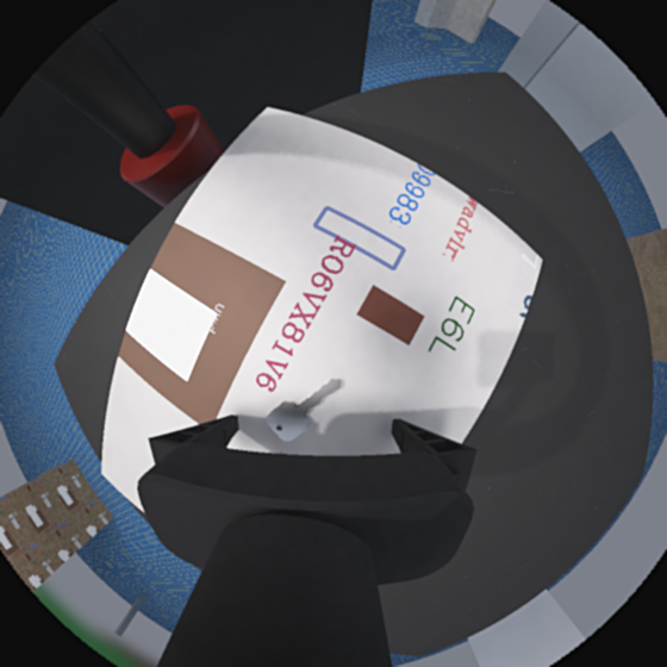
pixel (444, 141) camera range = 6 inches.
farther target (pixel (359, 60), the key at (297, 413)) = Pixel (359, 60).
est. distance pixel (76, 415) to pixel (444, 141) = 18 inches.
distance camera to pixel (360, 100) = 6 inches.
